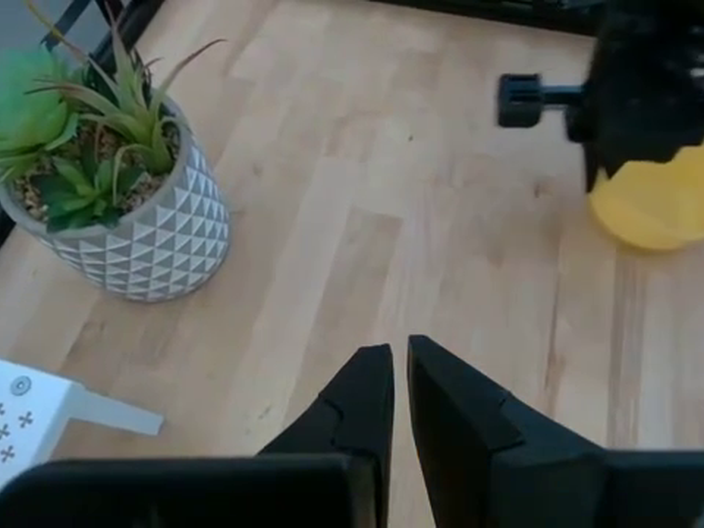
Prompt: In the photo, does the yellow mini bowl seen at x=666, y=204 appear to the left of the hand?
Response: no

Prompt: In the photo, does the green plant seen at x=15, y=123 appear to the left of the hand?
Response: yes

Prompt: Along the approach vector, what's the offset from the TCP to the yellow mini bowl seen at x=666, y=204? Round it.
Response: 32 cm

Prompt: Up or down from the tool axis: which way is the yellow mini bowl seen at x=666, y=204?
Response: down

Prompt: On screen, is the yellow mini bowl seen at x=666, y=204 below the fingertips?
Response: no

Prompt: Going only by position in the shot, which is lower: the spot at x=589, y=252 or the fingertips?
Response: the fingertips

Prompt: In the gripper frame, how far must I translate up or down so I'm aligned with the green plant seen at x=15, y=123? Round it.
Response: up by 4 cm

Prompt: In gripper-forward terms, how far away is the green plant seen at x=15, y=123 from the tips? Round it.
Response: 20 cm

